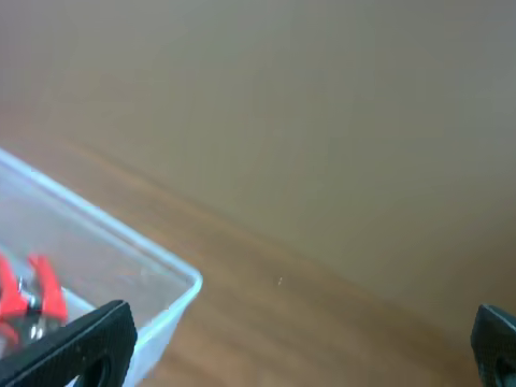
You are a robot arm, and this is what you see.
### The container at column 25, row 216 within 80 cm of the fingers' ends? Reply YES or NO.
YES

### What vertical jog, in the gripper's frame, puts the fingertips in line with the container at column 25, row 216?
down: 10.8 cm

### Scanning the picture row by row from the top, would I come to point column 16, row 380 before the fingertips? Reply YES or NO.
NO

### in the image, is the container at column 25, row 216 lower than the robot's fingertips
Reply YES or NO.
NO

